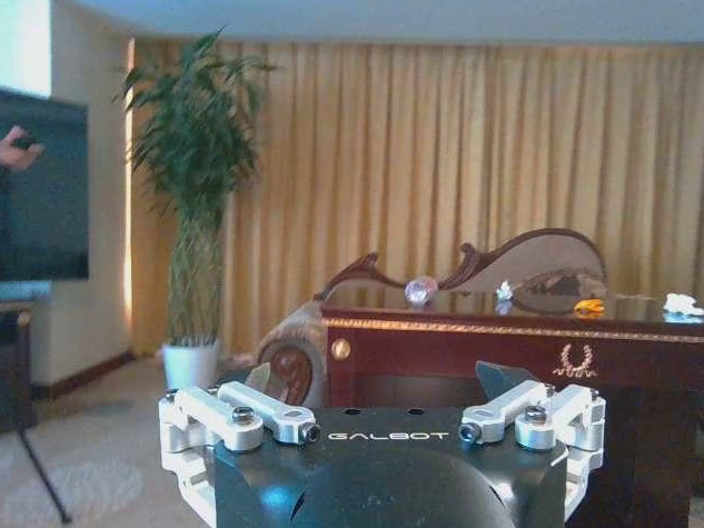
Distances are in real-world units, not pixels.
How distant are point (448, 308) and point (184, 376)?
6.120 feet

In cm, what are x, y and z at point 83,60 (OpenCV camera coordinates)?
(-163.3, -124.1, 266.1)

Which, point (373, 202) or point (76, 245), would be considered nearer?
point (76, 245)

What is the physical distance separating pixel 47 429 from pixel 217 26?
250.2 centimetres

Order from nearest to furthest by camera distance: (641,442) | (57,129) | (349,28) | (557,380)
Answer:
(557,380)
(641,442)
(57,129)
(349,28)

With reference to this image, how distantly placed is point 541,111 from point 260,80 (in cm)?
198.0

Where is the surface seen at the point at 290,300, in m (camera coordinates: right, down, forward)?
(-0.442, 0.267, 3.179)

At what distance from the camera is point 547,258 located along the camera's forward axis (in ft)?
8.154

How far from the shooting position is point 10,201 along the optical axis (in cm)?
210.8

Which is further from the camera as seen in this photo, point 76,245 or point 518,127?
point 518,127

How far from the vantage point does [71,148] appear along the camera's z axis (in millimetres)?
2295

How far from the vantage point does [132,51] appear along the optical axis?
3130mm

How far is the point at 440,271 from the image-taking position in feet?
10.050

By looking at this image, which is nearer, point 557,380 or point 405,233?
point 557,380

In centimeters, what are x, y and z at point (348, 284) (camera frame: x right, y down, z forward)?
(-1.8, 11.6, 252.3)

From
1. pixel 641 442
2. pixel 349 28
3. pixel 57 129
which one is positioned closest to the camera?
pixel 641 442

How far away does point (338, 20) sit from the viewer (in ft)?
8.836

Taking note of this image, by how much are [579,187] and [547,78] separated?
31.17 inches

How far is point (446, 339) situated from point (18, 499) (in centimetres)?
166.3

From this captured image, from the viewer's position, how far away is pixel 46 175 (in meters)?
2.213

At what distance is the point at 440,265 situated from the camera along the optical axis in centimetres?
308.9

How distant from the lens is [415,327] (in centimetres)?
100.5

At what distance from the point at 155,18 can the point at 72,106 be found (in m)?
0.829
